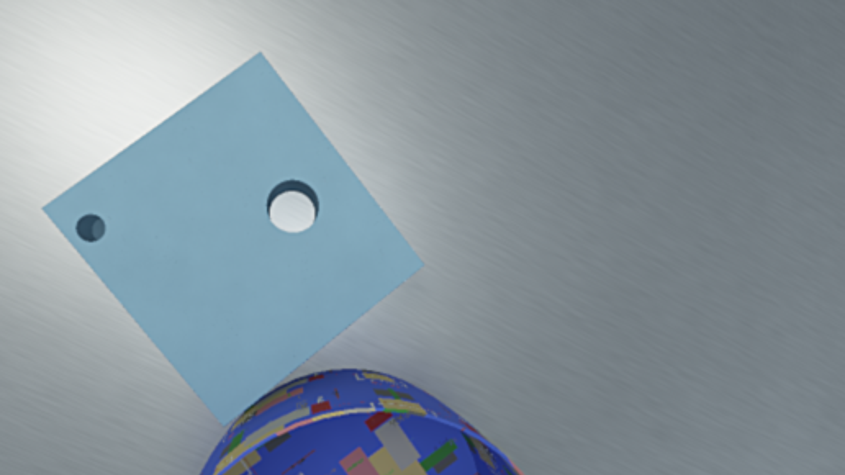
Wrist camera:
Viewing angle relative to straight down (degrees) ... 13°
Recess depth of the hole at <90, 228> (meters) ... 0.028 meters
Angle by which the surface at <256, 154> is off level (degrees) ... 0°
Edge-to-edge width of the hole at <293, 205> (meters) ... 0.030 meters
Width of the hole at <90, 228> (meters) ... 0.015 meters
